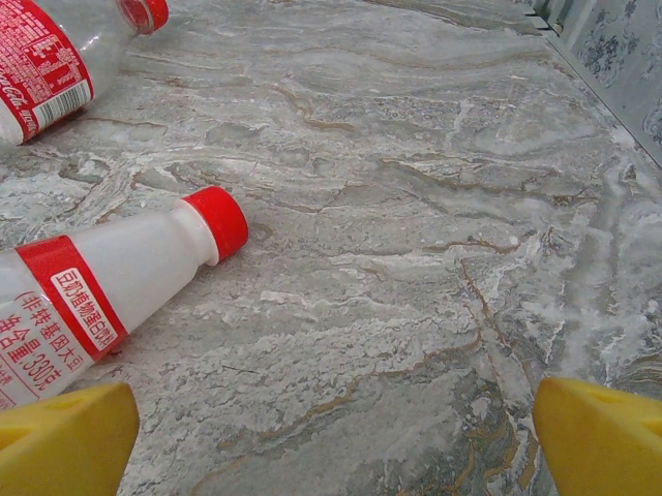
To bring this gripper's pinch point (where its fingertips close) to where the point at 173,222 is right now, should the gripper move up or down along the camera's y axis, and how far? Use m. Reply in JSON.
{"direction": "up", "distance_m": 0.045}

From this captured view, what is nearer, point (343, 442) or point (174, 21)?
point (343, 442)

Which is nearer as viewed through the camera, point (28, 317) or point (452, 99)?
point (28, 317)

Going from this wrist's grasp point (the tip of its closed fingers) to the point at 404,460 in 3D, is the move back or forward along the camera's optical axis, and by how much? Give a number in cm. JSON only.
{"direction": "forward", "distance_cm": 4.2}

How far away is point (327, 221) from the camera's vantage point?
199 mm

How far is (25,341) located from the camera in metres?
0.112

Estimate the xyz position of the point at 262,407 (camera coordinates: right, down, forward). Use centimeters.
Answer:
(-2.5, 5.7, 14.4)

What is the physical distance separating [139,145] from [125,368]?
133mm

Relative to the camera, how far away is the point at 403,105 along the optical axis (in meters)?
0.261

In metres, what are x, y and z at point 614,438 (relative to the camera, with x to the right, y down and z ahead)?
(0.049, 0.033, 0.069)

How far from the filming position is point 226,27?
31.8 cm

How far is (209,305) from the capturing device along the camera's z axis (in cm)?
16.8

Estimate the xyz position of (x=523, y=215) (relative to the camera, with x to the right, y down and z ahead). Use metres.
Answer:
(0.098, -0.017, 0.206)

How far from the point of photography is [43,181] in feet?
0.680

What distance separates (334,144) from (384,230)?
0.069 m

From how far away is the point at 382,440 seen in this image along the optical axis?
0.139m

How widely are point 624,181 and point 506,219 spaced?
0.083 m

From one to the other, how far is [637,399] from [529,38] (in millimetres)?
337

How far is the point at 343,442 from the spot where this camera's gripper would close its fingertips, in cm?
5.5

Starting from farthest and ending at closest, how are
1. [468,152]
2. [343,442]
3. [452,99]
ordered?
[452,99] > [468,152] > [343,442]

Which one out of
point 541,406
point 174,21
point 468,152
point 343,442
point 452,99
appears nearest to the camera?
point 541,406

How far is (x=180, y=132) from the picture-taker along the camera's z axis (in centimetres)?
23.6

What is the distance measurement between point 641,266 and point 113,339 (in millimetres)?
229

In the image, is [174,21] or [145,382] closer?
[145,382]

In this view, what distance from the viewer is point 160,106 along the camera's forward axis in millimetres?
250

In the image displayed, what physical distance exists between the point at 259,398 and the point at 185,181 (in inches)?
4.81

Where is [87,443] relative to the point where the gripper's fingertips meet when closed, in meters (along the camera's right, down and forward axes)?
(-0.048, 0.002, -0.017)
